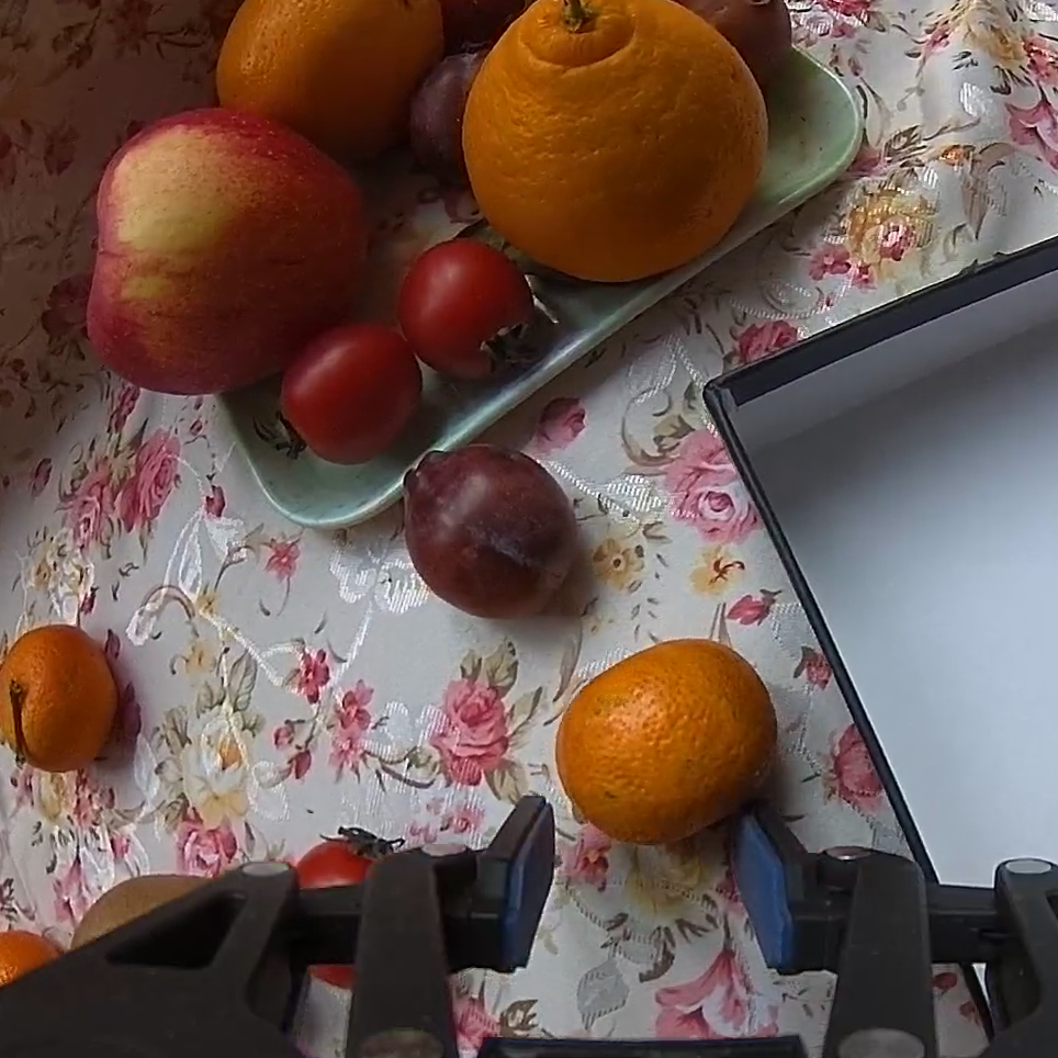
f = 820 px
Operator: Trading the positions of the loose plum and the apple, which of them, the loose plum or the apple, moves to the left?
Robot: The loose plum
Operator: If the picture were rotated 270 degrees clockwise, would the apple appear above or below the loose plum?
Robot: Below
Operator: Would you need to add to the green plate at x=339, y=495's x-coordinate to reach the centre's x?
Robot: Yes
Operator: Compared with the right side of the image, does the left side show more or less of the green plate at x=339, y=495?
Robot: More
